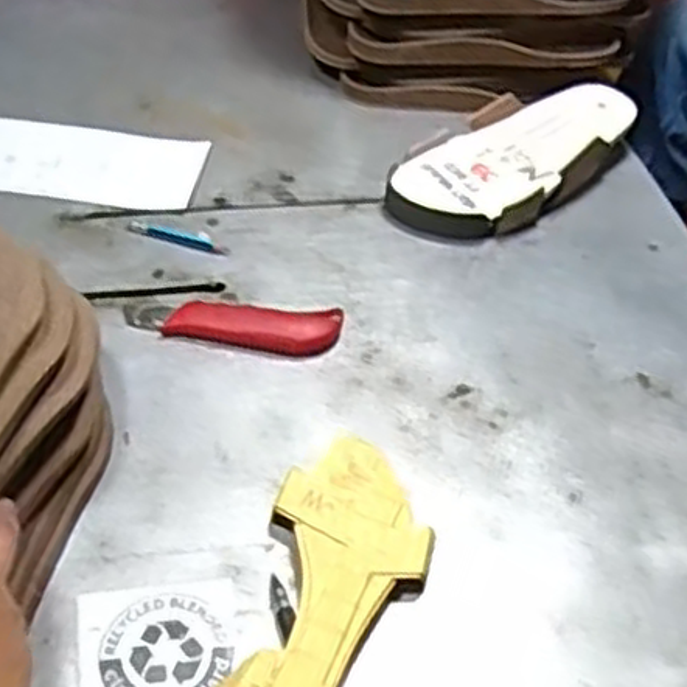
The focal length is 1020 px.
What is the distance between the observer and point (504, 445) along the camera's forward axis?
0.69m

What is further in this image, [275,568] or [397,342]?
[397,342]

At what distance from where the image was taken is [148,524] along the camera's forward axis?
618 millimetres

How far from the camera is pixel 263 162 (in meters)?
0.89

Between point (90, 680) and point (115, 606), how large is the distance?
1.71 inches

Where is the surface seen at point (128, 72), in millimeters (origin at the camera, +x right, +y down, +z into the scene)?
(-205, -258, 951)

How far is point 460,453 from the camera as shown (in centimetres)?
67.6

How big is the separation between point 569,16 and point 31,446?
0.65 metres

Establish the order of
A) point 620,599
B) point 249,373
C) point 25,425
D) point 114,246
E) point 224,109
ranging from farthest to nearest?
point 224,109 → point 114,246 → point 249,373 → point 620,599 → point 25,425

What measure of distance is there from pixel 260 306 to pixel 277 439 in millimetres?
128

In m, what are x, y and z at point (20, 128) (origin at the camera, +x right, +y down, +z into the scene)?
(-0.291, -0.194, 0.901)

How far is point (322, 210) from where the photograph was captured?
2.814 ft

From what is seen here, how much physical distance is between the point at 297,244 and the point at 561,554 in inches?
12.75

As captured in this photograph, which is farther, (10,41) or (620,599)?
(10,41)

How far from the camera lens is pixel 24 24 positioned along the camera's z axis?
3.258ft

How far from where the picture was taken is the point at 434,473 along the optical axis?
0.66m

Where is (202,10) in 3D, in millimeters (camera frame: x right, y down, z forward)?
(-146, -346, 1038)

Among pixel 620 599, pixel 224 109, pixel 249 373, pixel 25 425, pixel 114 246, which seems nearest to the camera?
pixel 25 425

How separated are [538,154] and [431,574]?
1.394 feet

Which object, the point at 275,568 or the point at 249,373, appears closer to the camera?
the point at 275,568

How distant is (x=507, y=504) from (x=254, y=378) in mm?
190

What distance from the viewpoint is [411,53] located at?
3.059 feet

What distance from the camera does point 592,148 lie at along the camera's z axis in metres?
0.88
